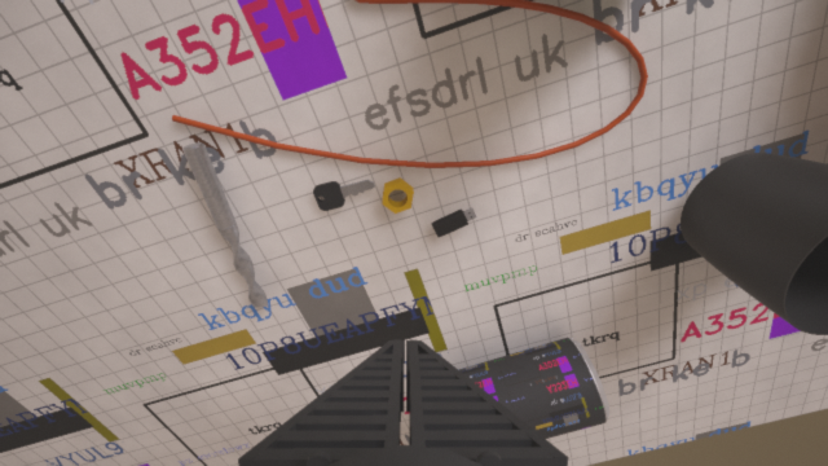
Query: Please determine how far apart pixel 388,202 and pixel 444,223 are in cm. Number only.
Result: 4.2
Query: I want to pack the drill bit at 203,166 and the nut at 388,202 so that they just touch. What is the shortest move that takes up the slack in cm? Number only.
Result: 9.9
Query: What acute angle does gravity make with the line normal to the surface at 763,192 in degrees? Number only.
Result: 87
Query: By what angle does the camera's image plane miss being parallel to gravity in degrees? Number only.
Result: 62
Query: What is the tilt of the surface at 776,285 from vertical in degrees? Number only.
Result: 0
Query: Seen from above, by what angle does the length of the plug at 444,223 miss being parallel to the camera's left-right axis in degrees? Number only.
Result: 26
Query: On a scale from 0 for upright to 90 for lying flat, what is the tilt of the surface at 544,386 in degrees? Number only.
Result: 32
